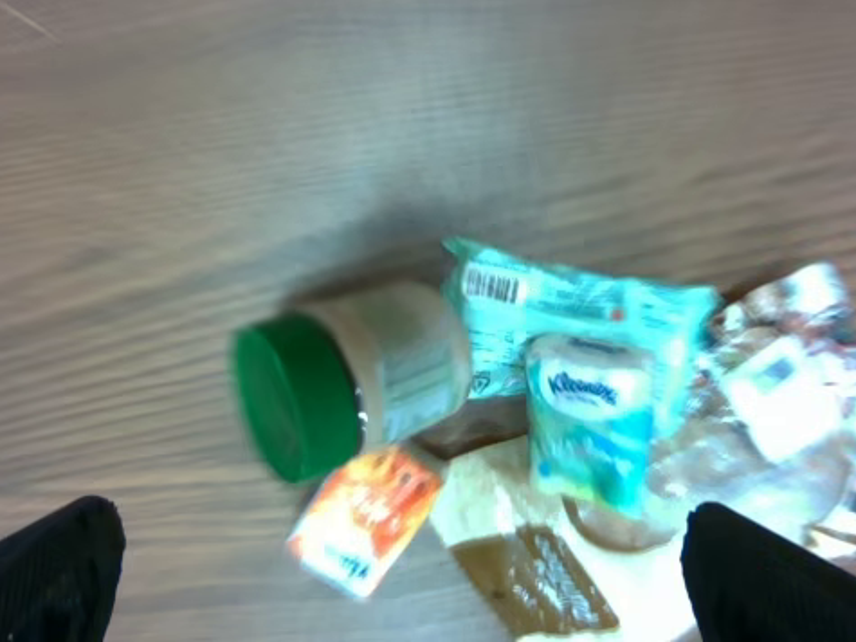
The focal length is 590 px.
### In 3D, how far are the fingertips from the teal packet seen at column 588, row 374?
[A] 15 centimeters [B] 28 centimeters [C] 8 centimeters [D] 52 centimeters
A

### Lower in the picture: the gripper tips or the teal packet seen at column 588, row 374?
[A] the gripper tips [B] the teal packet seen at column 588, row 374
A

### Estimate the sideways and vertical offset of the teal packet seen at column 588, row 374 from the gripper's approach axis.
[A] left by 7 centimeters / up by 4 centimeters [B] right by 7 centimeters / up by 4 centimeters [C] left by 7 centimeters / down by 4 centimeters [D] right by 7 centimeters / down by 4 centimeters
D

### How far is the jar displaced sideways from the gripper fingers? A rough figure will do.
left by 2 centimeters

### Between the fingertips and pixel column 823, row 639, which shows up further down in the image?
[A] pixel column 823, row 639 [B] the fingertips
A

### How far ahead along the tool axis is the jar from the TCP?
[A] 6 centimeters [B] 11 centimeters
B

